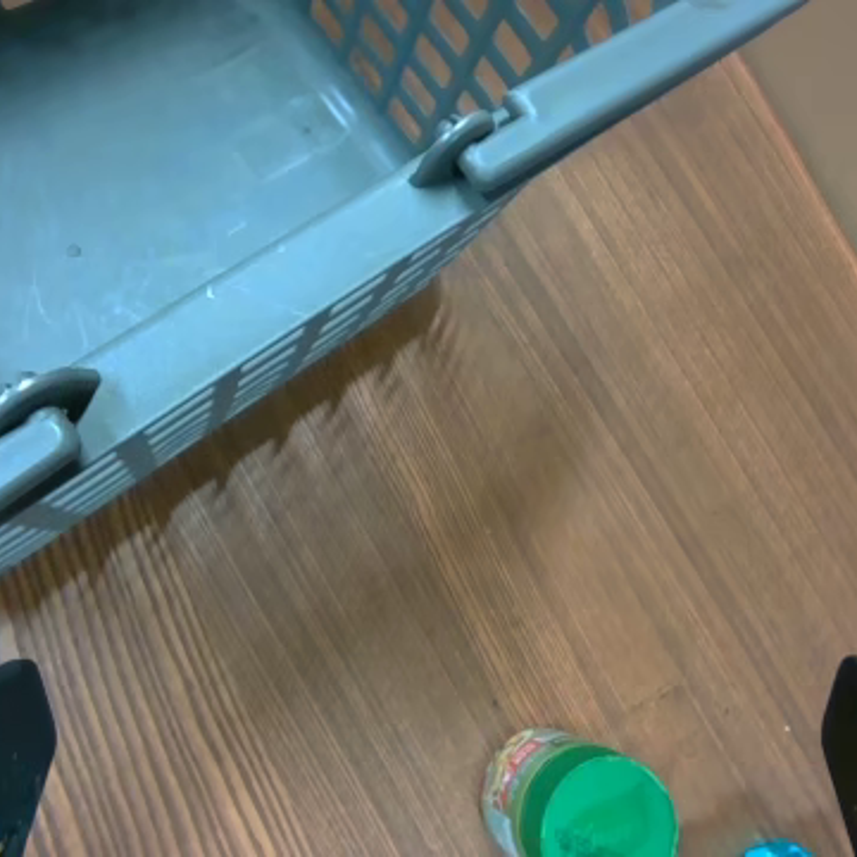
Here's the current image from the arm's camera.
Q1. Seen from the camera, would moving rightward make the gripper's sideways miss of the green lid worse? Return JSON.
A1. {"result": "no"}

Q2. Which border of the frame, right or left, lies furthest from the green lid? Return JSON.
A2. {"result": "left"}

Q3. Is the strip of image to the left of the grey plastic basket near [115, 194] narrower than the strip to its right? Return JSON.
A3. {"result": "yes"}

